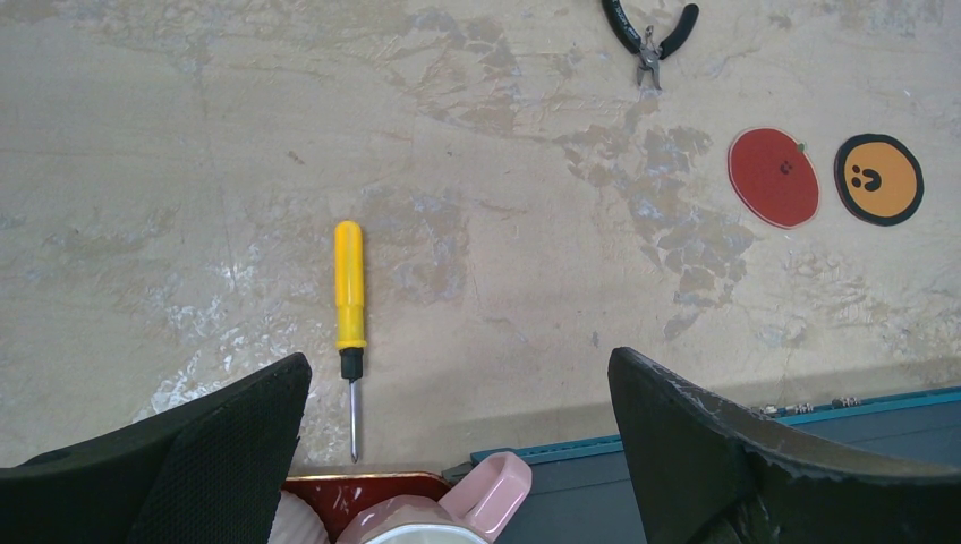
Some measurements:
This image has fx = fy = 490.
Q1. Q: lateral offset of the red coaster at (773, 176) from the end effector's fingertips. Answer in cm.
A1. right: 24.1 centimeters

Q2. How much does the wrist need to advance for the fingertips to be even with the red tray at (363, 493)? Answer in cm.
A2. approximately 1.4 centimeters

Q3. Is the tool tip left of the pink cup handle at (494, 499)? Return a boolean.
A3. true

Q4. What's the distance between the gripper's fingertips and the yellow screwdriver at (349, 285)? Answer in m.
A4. approximately 0.173 meters

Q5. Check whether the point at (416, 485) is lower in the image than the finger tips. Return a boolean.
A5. true

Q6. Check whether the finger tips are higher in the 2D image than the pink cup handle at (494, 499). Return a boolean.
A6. true

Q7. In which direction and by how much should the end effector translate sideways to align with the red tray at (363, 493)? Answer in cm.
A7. left: 6.4 centimeters

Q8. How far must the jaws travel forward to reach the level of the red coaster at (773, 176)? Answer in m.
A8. approximately 0.244 meters

